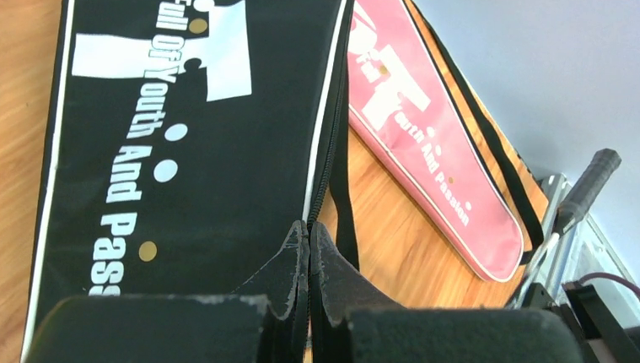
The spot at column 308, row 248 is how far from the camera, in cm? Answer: Around 11.4 cm.
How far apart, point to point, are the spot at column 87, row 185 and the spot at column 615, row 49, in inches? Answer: 22.9 in or so.
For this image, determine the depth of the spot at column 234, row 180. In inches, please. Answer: 6.6 in.
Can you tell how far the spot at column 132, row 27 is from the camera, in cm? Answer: I'd estimate 20.1 cm.
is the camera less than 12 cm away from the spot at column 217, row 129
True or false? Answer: false
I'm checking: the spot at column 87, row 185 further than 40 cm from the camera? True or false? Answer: false
